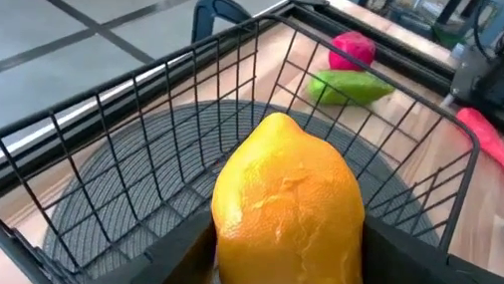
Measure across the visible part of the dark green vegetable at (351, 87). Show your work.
Physical span ≈ 4.0 cm
Opposite edges: (351, 71), (351, 99)
Span in the image = 99 - 71 = 28 px
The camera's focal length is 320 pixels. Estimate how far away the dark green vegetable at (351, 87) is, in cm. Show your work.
Distance = focal length × physical span / span in the image = 320 × 4.0 / 28 = 45.7 cm
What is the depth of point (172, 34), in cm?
205.5
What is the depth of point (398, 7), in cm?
234.1
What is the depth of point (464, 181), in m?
0.219
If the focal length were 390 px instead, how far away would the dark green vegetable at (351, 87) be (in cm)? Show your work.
Distance = focal length × physical span / span in the image = 390 × 4.0 / 28 = 55.7 cm
